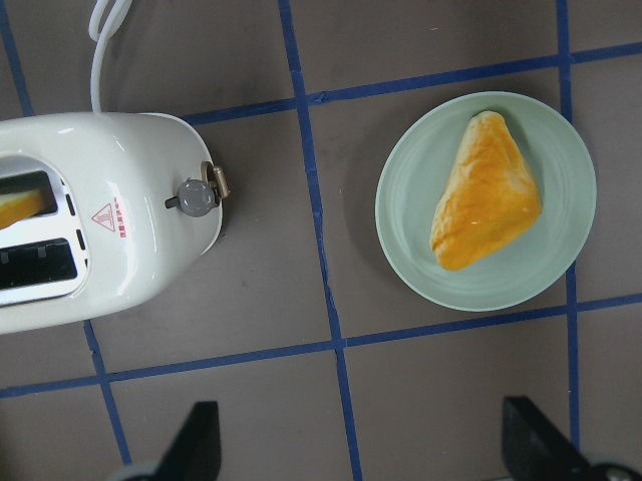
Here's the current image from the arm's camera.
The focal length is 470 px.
closest to lens, pixel (x=204, y=230) or pixel (x=424, y=232): pixel (x=204, y=230)
real distance pixel (x=496, y=438) to pixel (x=146, y=387): 37.6cm
3D dist pixel (x=307, y=380) to pixel (x=424, y=232): 19.4cm
measured depth of pixel (x=146, y=387): 48.6cm
3D distance between pixel (x=223, y=308) and pixel (x=132, y=443): 18.8cm
pixel (x=223, y=308) depth: 46.5cm
